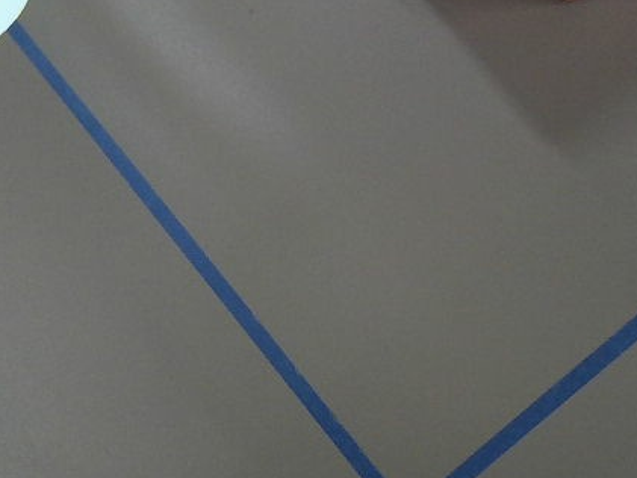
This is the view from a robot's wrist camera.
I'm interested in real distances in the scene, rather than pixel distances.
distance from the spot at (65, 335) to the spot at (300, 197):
6.6 in
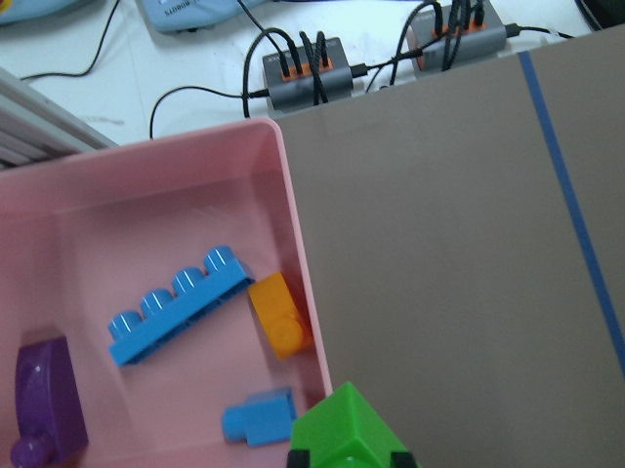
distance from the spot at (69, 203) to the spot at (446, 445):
15.1 in
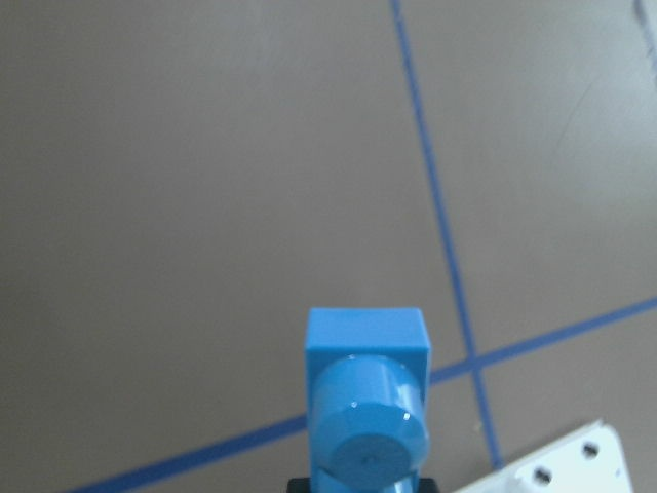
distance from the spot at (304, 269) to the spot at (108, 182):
5.5 in
